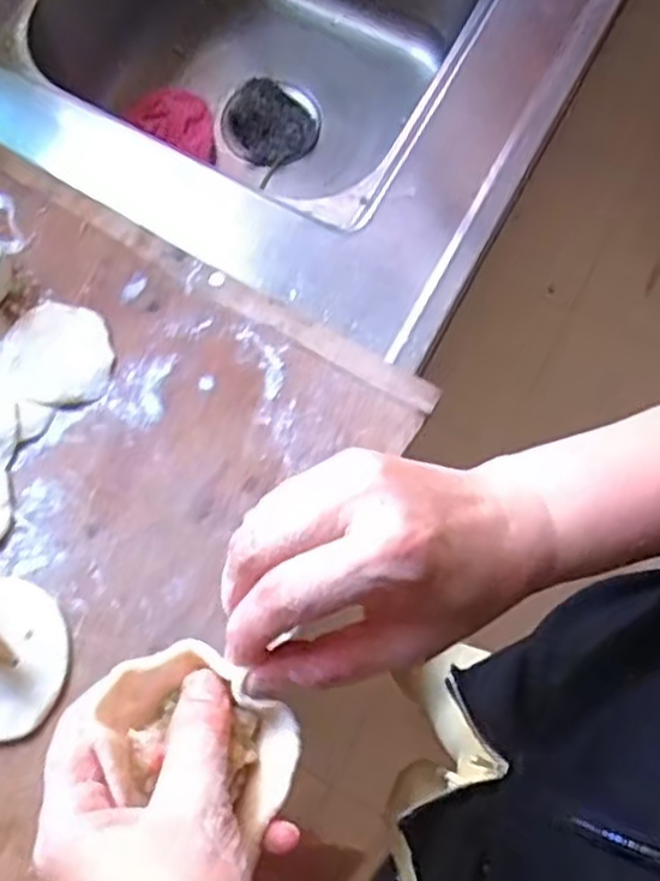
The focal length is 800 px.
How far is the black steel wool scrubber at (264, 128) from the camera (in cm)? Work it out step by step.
Endpoints: (232, 93), (306, 155)
Physical size ≈ 10.6 cm
Apparent size = √((306 - 232)² + (155 - 93)²) = 97 px
Depth = focal length × physical size / apparent size = 800 × 10.6 / 97 = 87.4 cm
